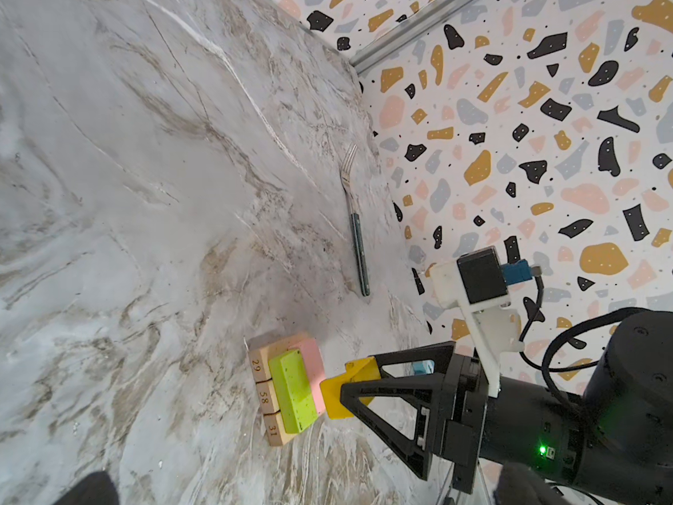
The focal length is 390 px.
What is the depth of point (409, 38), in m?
0.739
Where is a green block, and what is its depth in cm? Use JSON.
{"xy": [287, 366], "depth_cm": 32.6}
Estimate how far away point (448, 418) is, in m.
0.256
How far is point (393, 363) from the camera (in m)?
0.342
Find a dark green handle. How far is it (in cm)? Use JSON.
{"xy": [356, 221], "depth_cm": 56.8}
